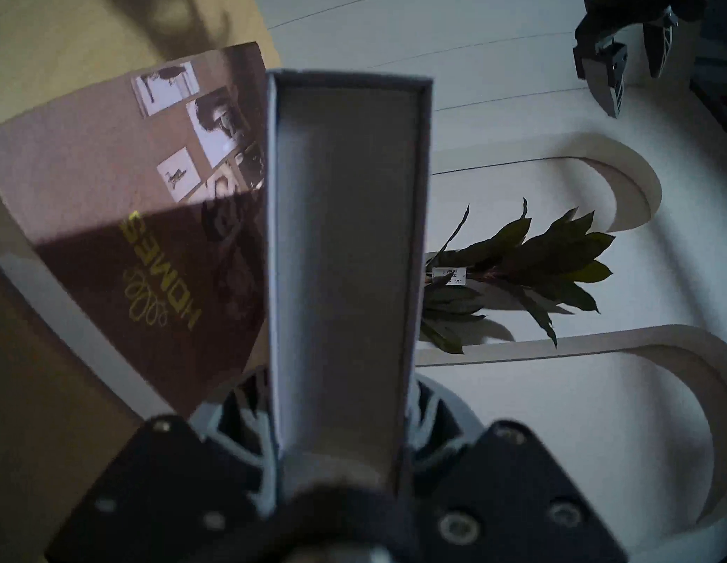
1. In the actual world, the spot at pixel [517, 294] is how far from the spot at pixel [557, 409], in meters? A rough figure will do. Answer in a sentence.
A straight line from the spot at pixel [517, 294] to the spot at pixel [557, 409] would be 0.5 meters long.
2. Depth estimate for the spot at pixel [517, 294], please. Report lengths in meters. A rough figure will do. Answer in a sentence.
The camera sees the spot at pixel [517, 294] at a depth of 1.3 meters.
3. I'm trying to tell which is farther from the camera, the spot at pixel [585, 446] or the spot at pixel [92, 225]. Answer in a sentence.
Of the spot at pixel [585, 446] and the spot at pixel [92, 225], the one farther from the camera is the spot at pixel [585, 446].
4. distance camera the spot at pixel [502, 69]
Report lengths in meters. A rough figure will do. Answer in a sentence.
The estimated depth of the spot at pixel [502, 69] from the camera is 2.0 meters.
